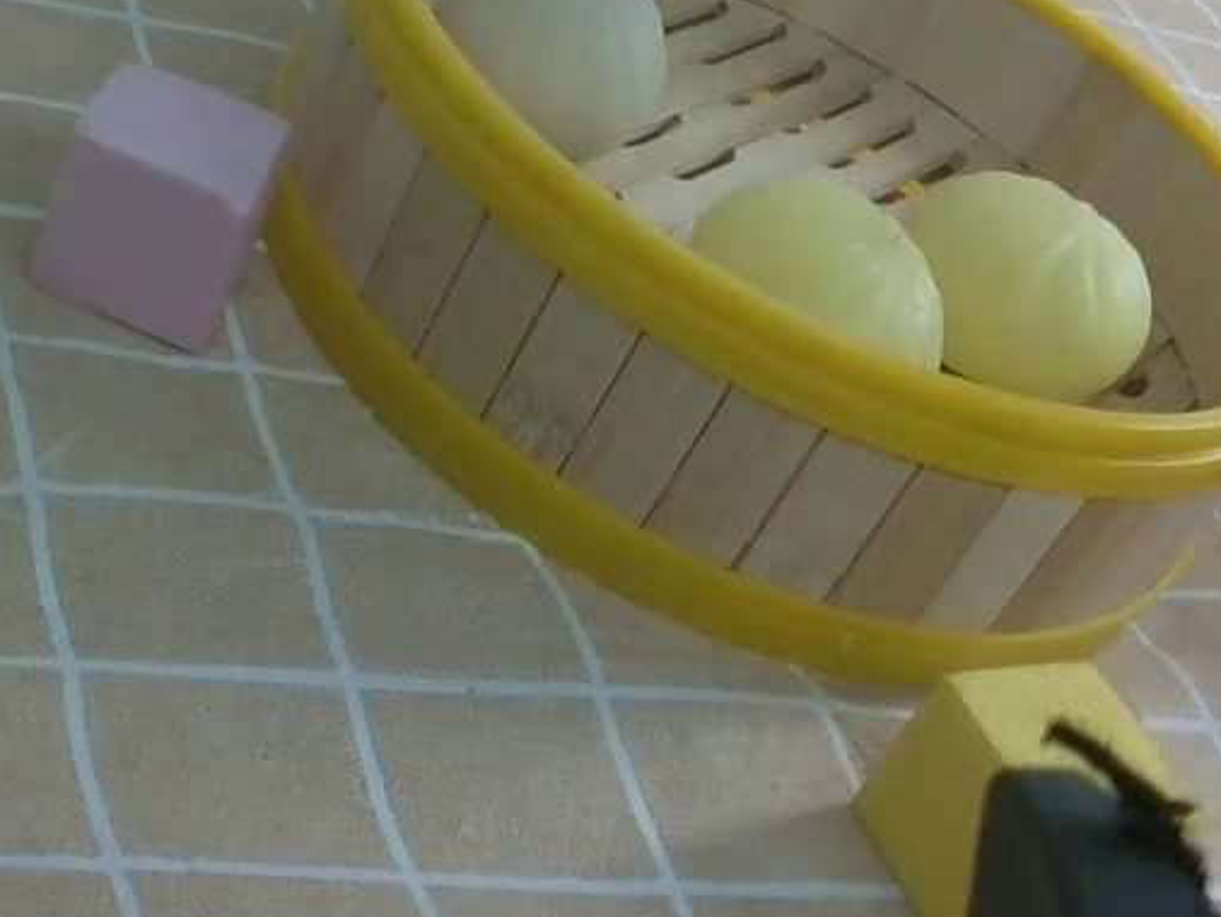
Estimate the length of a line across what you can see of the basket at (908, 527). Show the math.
Real size ~ 19.2 cm
Edges: (319, 4), (1212, 500)
Size in pixels = sqrt((1212 - 319)**2 + (500 - 4)**2) = 1022 px
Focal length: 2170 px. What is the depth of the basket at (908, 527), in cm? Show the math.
Distance = focal length * real size / size in pixels = 2170 * 19.2 / 1022 = 40.8 cm
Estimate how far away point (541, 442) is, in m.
0.40
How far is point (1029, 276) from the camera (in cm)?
44.4
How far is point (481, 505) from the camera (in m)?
0.41
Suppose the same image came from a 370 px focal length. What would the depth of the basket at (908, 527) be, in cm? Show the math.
Distance = focal length * real size / size in pixels = 370 * 19.2 / 1022 = 7.0 cm
